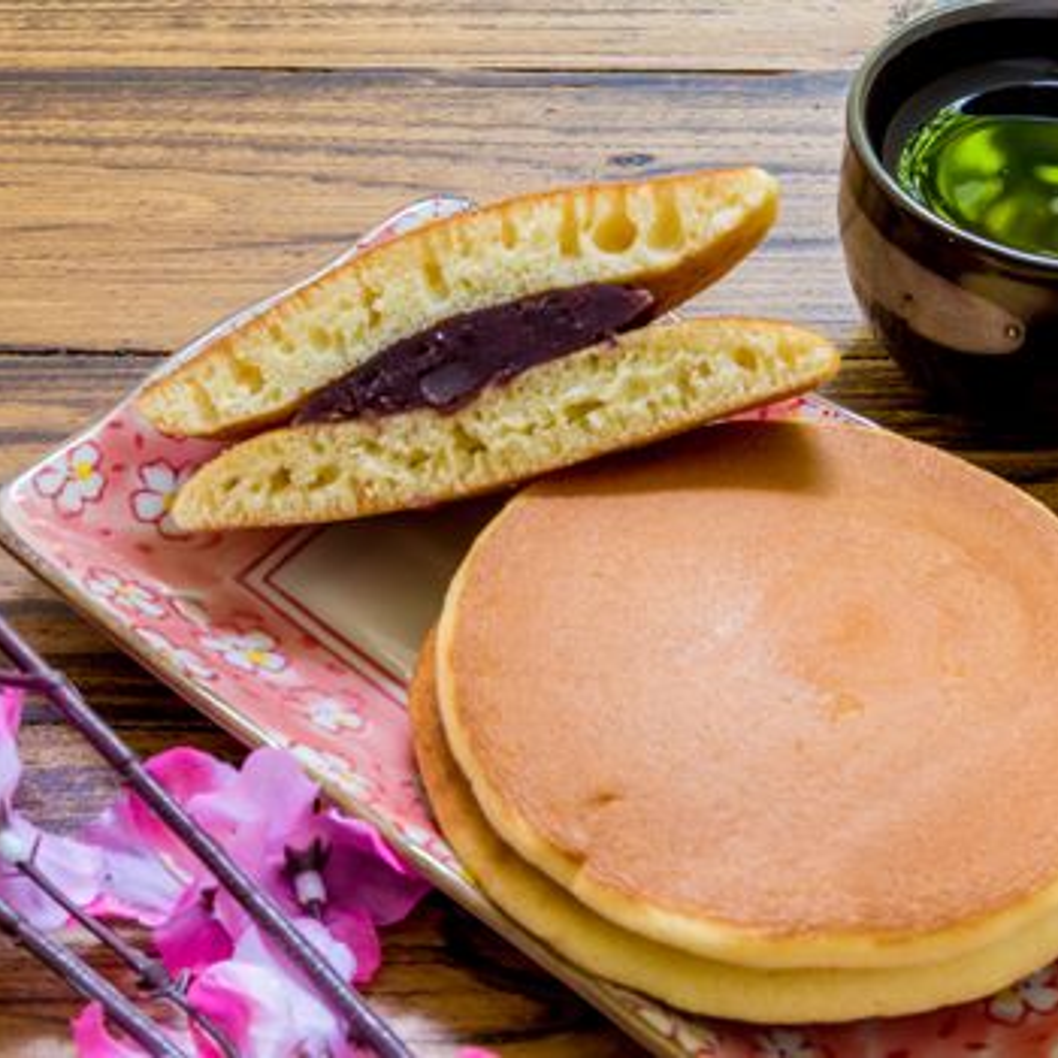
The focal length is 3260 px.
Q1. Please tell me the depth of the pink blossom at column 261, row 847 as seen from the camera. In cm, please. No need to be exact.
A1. Approx. 44 cm.

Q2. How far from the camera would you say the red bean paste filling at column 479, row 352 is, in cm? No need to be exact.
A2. Approx. 49 cm.

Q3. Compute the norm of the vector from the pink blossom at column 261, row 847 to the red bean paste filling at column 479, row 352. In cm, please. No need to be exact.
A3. Approx. 9 cm.

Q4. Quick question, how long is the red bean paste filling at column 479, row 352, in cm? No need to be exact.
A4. Approx. 6 cm.

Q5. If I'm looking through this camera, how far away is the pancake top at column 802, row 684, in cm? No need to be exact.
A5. Approx. 44 cm.

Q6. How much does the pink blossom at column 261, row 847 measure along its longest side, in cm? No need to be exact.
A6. Approx. 5 cm.

